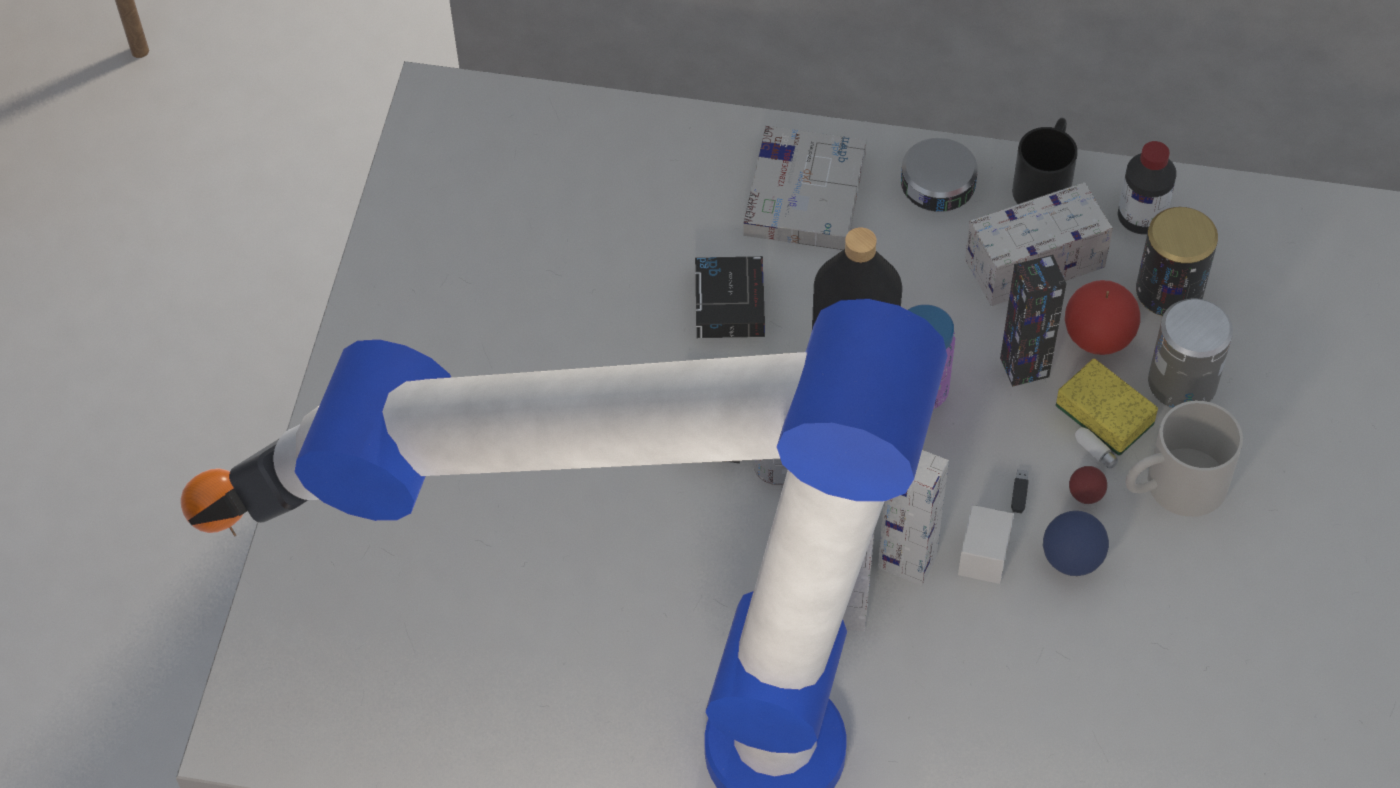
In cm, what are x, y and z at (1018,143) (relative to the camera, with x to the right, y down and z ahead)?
(36.5, -28.7, 288.5)

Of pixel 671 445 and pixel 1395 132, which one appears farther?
pixel 1395 132

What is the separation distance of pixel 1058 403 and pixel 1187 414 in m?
0.15

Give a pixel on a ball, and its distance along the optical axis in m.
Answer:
(1075, 543), 2.528 m

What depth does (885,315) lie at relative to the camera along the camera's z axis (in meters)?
1.89

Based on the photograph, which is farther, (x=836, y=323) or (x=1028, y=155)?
(x=1028, y=155)

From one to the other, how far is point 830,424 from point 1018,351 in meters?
0.84

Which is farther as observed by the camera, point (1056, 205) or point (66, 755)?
point (66, 755)

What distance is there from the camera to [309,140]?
3801mm

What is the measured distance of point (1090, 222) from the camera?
2.73 m

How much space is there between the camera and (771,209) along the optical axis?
110.49 inches

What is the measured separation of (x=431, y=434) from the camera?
2.05 meters

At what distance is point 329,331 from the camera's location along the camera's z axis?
2.76 metres

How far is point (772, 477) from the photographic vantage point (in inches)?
103.41

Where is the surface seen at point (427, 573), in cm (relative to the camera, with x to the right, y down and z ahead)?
(-28.0, 18.5, 259.2)

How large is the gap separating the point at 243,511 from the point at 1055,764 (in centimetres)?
82.7

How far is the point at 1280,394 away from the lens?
269.4 cm

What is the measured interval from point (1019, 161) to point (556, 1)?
0.69 metres
